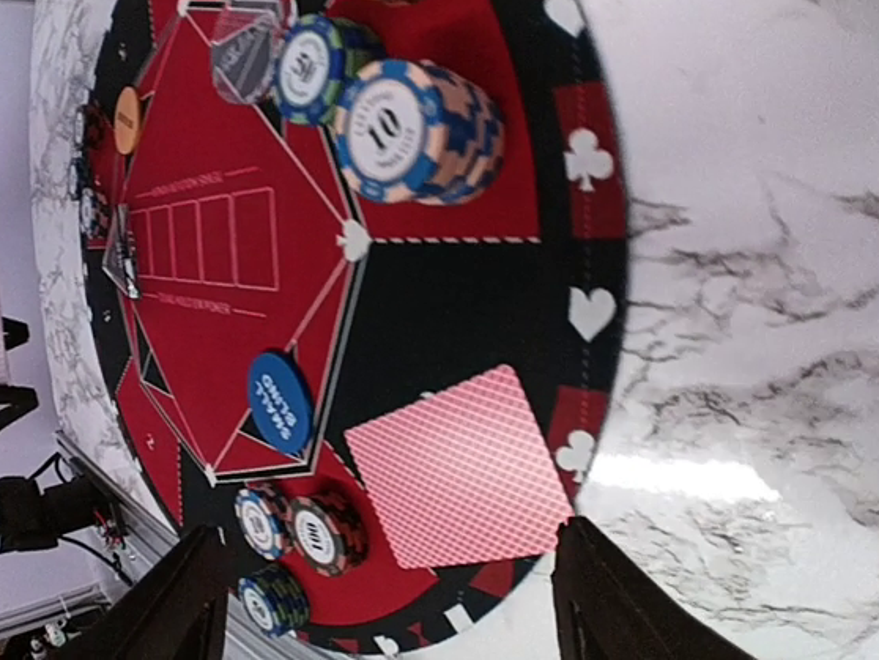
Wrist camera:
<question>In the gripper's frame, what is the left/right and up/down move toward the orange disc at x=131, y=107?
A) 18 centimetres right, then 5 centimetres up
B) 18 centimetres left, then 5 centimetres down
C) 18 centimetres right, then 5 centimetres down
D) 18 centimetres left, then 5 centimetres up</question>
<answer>D) 18 centimetres left, then 5 centimetres up</answer>
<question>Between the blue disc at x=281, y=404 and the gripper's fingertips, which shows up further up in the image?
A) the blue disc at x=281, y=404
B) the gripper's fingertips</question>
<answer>A) the blue disc at x=281, y=404</answer>
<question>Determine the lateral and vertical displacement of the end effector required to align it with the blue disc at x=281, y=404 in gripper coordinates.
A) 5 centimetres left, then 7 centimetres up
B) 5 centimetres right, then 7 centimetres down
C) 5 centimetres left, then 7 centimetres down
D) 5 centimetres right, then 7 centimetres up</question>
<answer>C) 5 centimetres left, then 7 centimetres down</answer>
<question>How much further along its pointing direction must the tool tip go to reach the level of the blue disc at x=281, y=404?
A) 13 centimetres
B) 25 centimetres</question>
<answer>A) 13 centimetres</answer>
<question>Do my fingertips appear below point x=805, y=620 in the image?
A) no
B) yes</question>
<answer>A) no</answer>
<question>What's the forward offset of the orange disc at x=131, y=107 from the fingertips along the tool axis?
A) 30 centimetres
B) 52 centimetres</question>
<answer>A) 30 centimetres</answer>
